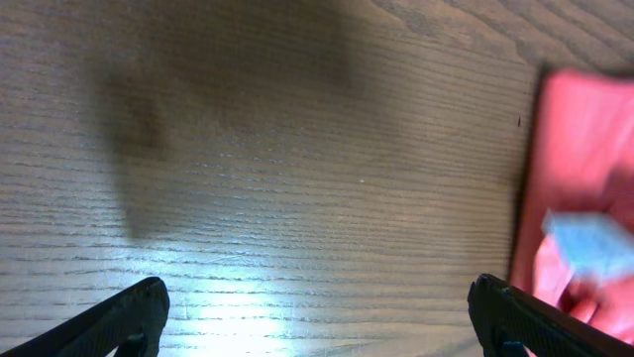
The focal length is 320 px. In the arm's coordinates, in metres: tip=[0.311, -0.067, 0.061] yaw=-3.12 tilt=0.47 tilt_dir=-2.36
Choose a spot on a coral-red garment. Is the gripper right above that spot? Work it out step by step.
Coral-red garment: at (581, 163)
Going straight down, the gripper lands at: (267, 226)
Error right in the picture ≈ 0.221 m
Error up in the picture ≈ 0.027 m
Picture right, in the arm's axes = (cos(yaw), sin(yaw)) = (cos(-3.12), sin(-3.12)) = (-1.000, -0.022)
Picture up, in the arm's axes = (-sin(yaw), cos(yaw)) = (0.022, -1.000)
Move = error right * picture right + error up * picture up = 0.221 * (-1.000, -0.022) + 0.027 * (0.022, -1.000) = (-0.220, -0.032) m
New position = tip + move = (0.311, -0.067) + (-0.220, -0.032) = (0.091, -0.099) m
Distance to move = sqrt((-0.220)^2 + (-0.032)^2) = 0.222 m
Lined up (within 0.02 m)? 0.222 >= 0.02, so no
